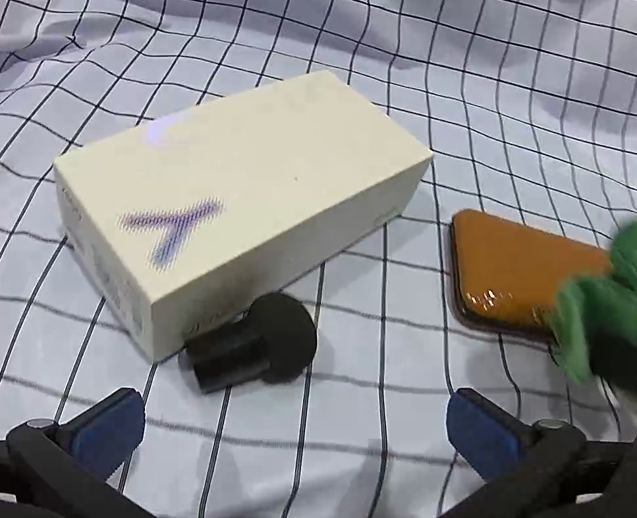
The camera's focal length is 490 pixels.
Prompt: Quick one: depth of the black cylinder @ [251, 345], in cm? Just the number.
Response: 20.0

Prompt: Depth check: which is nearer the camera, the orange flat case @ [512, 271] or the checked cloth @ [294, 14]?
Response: orange flat case

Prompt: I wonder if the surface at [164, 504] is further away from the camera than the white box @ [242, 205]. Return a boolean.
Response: false

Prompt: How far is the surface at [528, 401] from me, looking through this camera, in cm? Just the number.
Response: 22.2

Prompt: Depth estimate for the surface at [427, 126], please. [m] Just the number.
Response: 0.375

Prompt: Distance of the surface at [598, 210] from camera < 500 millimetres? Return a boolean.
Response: true

